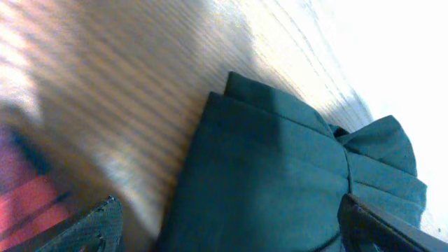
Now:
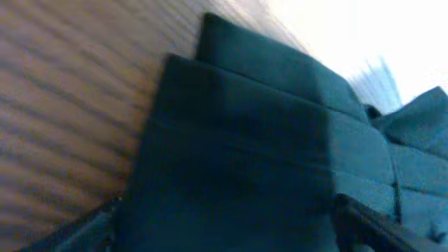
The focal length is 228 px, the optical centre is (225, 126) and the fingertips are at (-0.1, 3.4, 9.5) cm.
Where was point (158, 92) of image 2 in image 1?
[202, 112]
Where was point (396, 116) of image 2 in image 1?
[356, 135]
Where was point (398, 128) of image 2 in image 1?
[357, 142]
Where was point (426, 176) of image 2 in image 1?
[375, 176]
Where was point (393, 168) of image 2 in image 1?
[348, 167]
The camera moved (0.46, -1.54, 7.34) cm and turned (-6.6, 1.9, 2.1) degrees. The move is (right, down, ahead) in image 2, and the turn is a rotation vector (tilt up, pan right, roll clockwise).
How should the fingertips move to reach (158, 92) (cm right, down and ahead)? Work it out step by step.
Same point in image 1: (202, 112)
Lens distortion: small
Corrected for the turn = (202, 112) rotated by (6.6, -1.9, -2.1) degrees = (193, 86)
Shift in x = 193 − 158 = 35 px
Pixels from centre = 193 − 225 = -32 px
Depth = (focal length × move right − pixels from centre × move ahead) / shift = (228 × 0.46 − (-32) × 7.34) / 35 = (104.88 − (-234.88)) / 35 = 339.76 / 35 = 9.7 cm
Right of the camera = (x − centre x) × depth / focal length = (158 − 225) × 9.7 / 228 = -2.9 cm
Down from the camera = (y − centre y) × depth / focal length = (92 − 126) × 9.7 / 228 = -1.4 cm
Offset = (right, down, depth) − fingertips = (-2.9, -1.4, 9.7) − (-0.1, 3.4, 9.5) = (-2.8, -4.8, 0.2) cm
Would the fingertips close on that exact spot? no
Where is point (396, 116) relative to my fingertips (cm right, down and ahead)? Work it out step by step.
Same point in image 1: (356, 135)
Lens distortion: small
Corrected for the turn = (356, 135) rotated by (6.6, -1.9, -2.1) degrees = (346, 104)
Shift in x = 346 − 396 = -50 px
Pixels from centre = 346 − 225 = 121 px
Depth = (focal length × move right − pixels from centre × move ahead) / shift = (228 × 0.46 − 121 × 7.34) / (-50) = (104.88 − 888.14) / (-50) = -783.26 / (-50) = 15.7 cm
Right of the camera ≈ 12.0 cm
Down from the camera ≈ -0.7 cm
Offset = (right, down, depth) − fingertips = (12.0, -0.7, 15.7) − (-0.1, 3.4, 9.5) = (12.1, -4.1, 6.2) cm
Would the fingertips close on that exact spot? no
